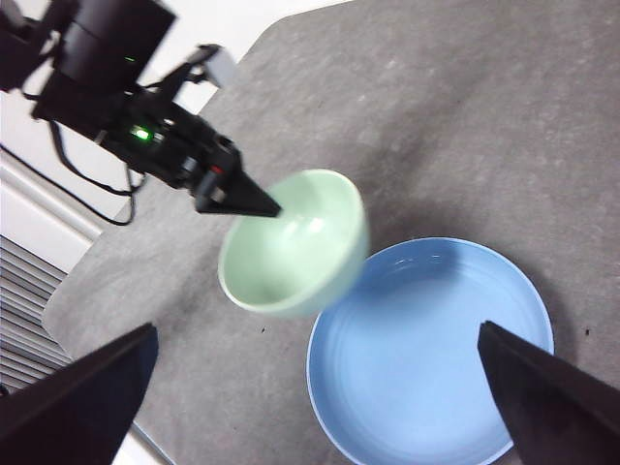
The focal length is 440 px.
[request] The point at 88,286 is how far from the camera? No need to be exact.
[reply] Estimated at 0.71 m.
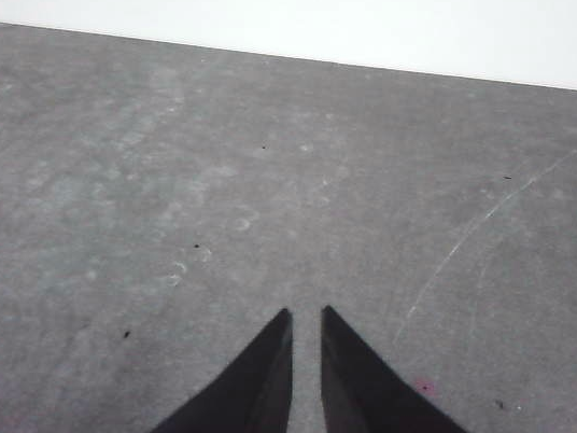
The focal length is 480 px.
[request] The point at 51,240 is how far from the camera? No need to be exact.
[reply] Estimated at 0.33 m.
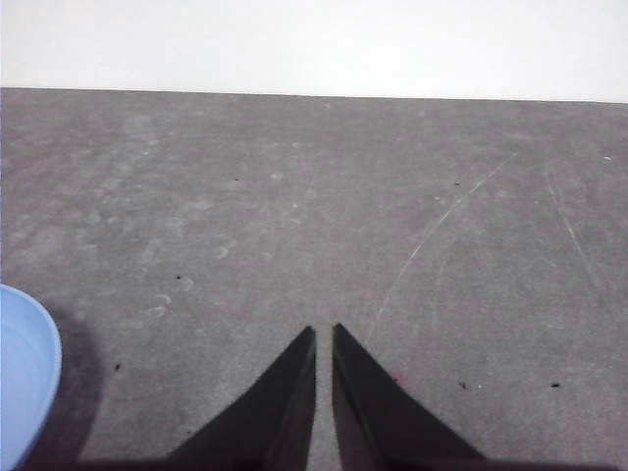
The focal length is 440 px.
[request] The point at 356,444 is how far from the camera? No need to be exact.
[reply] Estimated at 0.09 m.
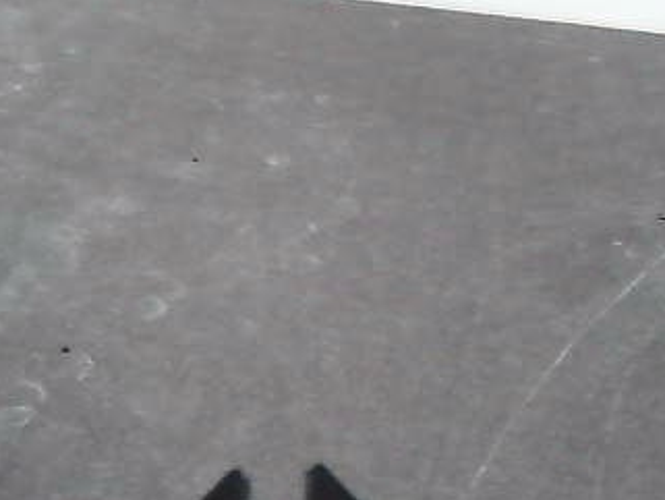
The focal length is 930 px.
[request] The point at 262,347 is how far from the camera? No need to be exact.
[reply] Estimated at 0.34 m.
